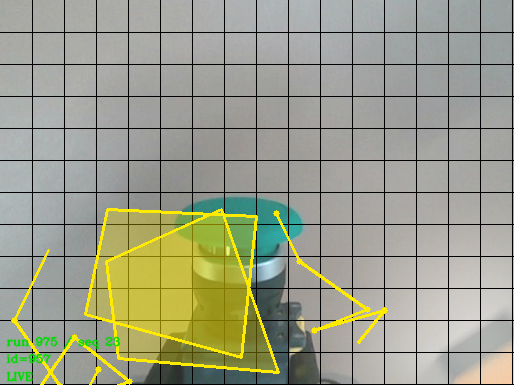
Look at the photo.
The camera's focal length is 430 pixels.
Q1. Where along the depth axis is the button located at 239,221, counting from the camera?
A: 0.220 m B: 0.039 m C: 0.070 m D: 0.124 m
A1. D

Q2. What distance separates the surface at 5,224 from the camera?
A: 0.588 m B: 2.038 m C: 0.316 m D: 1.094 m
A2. C

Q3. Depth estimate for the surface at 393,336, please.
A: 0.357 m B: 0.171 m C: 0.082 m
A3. A

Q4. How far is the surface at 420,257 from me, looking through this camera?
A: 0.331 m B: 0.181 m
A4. A

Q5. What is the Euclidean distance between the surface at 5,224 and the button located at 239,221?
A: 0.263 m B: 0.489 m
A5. A

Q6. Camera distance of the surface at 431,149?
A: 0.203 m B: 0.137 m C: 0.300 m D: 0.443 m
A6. C

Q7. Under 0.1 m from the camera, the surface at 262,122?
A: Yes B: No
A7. B

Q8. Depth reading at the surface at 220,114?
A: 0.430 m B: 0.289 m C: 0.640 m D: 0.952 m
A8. B

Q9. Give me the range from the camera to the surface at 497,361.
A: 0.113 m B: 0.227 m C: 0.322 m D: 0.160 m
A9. C

